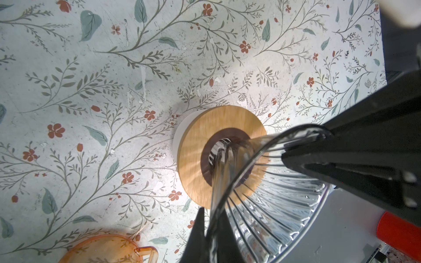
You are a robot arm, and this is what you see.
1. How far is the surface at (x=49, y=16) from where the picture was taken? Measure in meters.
0.158m
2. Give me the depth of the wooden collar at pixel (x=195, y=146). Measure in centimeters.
13.3cm
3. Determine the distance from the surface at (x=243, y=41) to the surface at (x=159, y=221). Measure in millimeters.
300mm
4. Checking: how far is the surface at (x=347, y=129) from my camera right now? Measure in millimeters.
90mm
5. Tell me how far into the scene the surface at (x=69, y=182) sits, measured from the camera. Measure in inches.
7.3in
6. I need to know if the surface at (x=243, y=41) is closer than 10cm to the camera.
No
